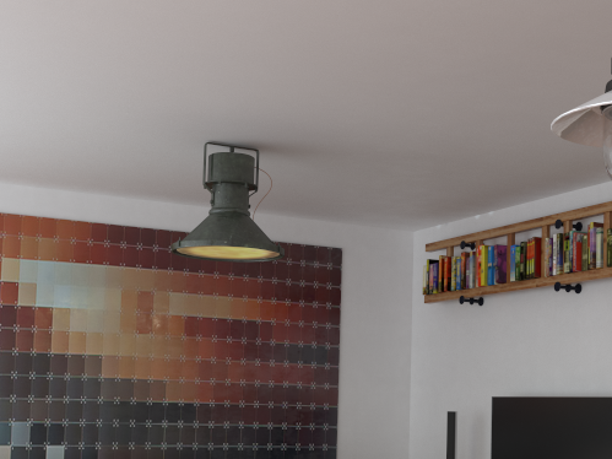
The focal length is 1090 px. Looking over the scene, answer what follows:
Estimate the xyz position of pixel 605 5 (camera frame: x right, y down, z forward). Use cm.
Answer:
(98, -73, 360)

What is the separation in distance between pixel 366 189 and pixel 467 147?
4.02ft

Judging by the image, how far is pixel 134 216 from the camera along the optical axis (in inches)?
284

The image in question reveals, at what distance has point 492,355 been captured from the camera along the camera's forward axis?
7.04 m

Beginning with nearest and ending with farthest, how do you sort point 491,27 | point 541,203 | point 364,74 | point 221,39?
point 491,27
point 221,39
point 364,74
point 541,203

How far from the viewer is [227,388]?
7317 millimetres

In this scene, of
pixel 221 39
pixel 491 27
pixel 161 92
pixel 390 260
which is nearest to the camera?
pixel 491 27

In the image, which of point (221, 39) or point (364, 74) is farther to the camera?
point (364, 74)

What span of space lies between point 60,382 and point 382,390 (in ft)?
7.61

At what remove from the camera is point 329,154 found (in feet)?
19.0

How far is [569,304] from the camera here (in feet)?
21.0

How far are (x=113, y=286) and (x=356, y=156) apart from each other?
2103mm

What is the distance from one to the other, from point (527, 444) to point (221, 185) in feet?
7.87

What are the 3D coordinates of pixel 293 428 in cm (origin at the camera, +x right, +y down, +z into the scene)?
(-9, 138, 748)

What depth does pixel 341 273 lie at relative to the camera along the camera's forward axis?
781cm

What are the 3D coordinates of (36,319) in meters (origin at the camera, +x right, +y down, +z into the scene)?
(-1.68, 0.57, 6.84)

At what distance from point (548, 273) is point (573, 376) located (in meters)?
0.62

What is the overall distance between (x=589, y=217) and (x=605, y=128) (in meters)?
4.13

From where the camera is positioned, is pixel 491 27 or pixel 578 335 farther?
pixel 578 335

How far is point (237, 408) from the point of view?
7.33 meters

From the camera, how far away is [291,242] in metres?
7.68

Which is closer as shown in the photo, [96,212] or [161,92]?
[161,92]

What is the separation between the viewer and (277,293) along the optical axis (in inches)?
298
